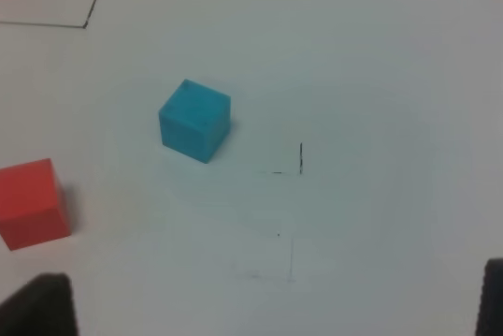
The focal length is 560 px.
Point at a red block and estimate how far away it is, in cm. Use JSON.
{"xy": [25, 196], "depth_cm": 36.9}
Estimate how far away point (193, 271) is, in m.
0.382
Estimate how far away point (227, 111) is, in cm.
43.8
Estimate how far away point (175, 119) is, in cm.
41.6
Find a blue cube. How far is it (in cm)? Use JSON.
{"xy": [196, 113], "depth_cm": 42.0}
